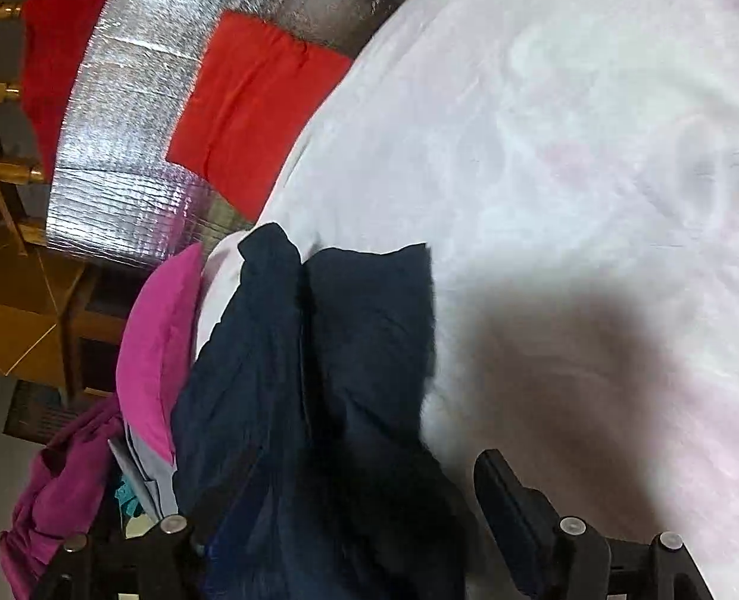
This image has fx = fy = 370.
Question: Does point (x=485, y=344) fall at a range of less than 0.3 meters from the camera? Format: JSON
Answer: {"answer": true}

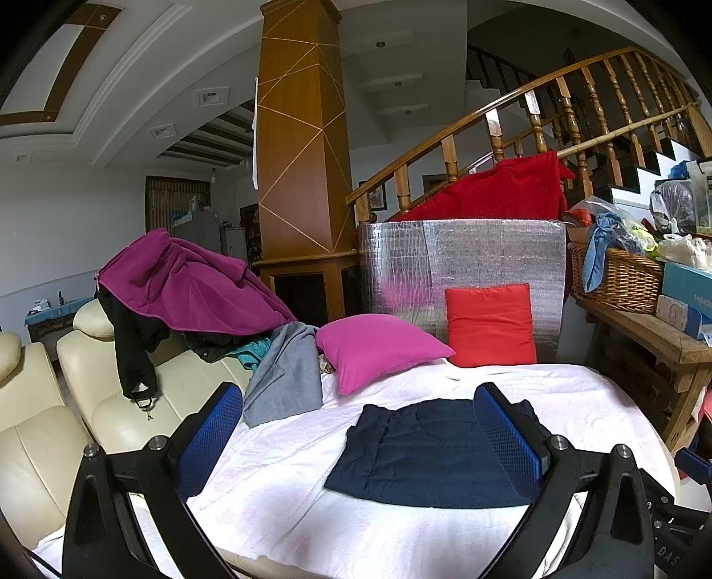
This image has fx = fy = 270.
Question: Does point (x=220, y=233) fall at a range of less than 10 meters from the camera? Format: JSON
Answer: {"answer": true}

